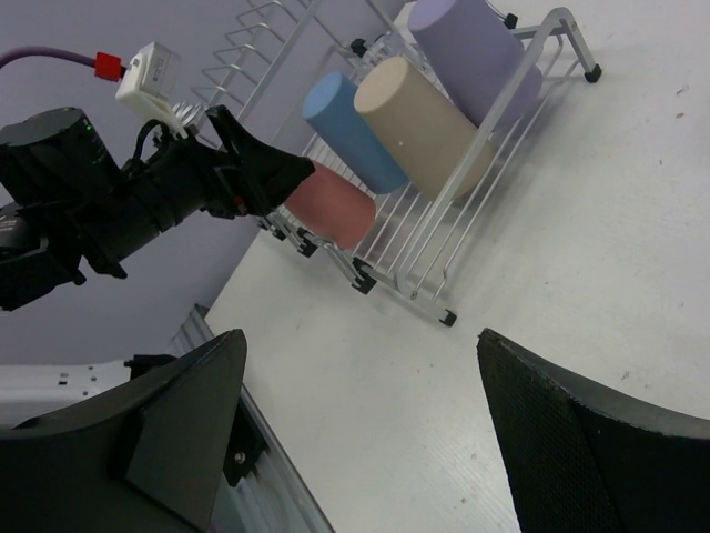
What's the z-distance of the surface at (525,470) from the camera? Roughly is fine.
10 cm
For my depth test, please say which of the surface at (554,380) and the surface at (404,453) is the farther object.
the surface at (404,453)
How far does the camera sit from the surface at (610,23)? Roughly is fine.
46 cm
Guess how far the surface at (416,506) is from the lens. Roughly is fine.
38 cm
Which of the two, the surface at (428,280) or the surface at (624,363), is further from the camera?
the surface at (428,280)
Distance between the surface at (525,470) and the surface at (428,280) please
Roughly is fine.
38 cm
